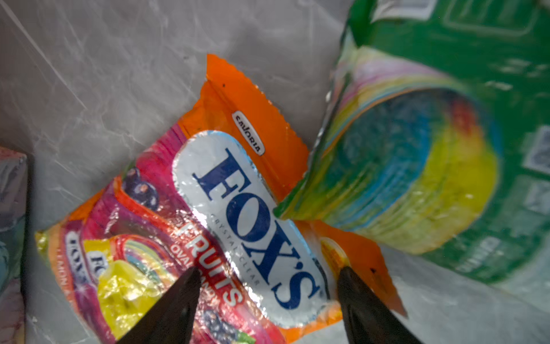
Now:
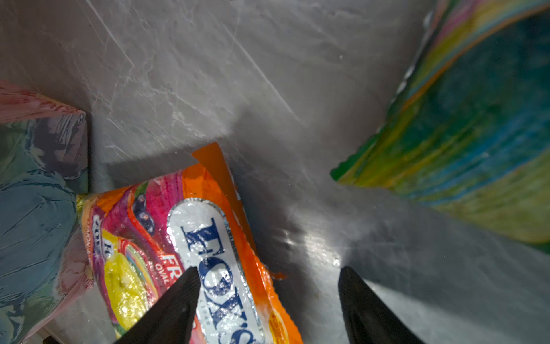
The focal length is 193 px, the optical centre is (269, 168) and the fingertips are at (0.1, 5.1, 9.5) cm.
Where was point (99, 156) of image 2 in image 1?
[41, 201]
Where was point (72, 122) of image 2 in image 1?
[9, 167]
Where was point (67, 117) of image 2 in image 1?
[3, 162]
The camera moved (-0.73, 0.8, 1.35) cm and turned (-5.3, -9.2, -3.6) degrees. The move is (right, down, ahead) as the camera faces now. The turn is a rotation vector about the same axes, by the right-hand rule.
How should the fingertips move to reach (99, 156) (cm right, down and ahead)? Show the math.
Match in image 1: (41, 201)
Lens distortion: small, but non-square pixels can throw off triangulation
Estimated depth ≈ 17.9 cm
Right of the camera = (x - centre x) × depth / focal length = (99 - 269) × 17.9 / 193 = -15.8 cm
Down from the camera = (y - centre y) × depth / focal length = (156 - 168) × 17.9 / 193 = -1.1 cm
From the fingertips = (right, down, depth) - fingertips = (-15.8, -1.1, 17.9) - (0.1, 5.1, 9.5) = (-15.9, -6.2, 8.4) cm
Between the fingers? no
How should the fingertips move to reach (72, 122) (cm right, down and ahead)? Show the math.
Match in image 1: (9, 167)
Lens distortion: small, but non-square pixels can throw off triangulation
Estimated depth ≈ 15.4 cm
Right of the camera ≈ -15.8 cm
Down from the camera ≈ -3.4 cm
From the fingertips = (right, down, depth) - fingertips = (-15.8, -3.4, 15.4) - (0.1, 5.1, 9.5) = (-15.9, -8.5, 5.9) cm
Between the fingers? no
